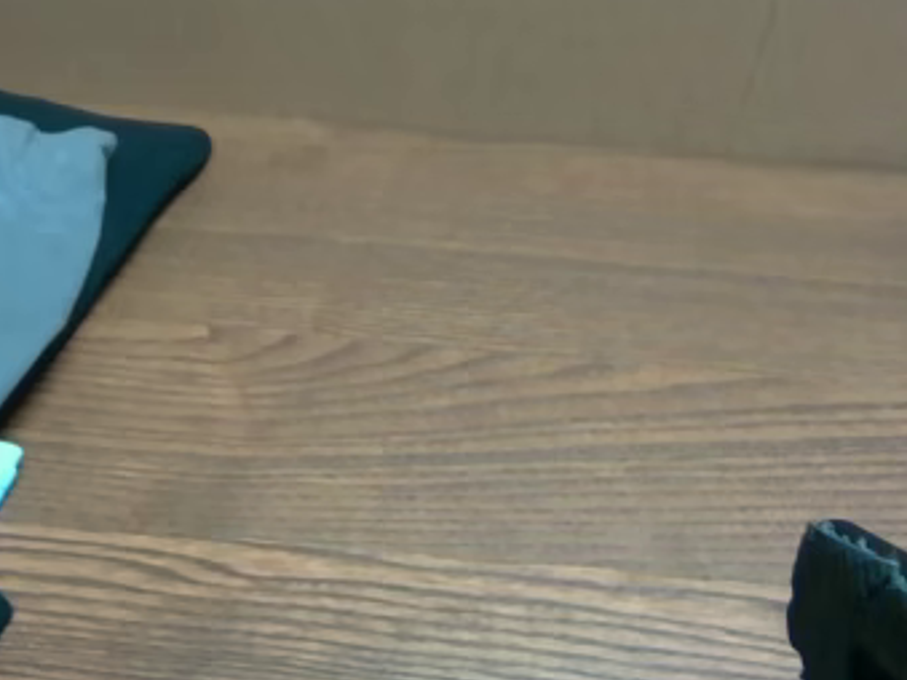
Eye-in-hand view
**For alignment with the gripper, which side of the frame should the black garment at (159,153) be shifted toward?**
right

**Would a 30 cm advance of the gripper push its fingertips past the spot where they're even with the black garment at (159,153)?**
Nope

